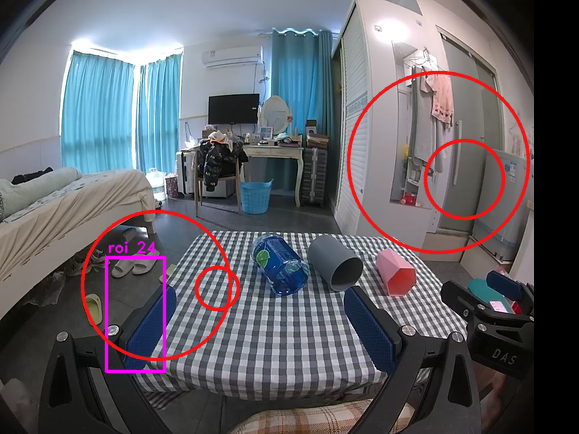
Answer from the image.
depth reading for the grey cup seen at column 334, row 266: 31 centimeters
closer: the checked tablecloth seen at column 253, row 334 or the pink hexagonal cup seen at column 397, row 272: The checked tablecloth
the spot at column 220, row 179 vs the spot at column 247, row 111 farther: The spot at column 247, row 111
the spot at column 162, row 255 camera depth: 137 centimeters
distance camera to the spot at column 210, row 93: 248 centimeters
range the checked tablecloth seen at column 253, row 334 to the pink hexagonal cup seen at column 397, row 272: 26 centimeters
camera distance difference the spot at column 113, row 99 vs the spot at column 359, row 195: 88 centimeters
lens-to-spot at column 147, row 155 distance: 312 centimeters
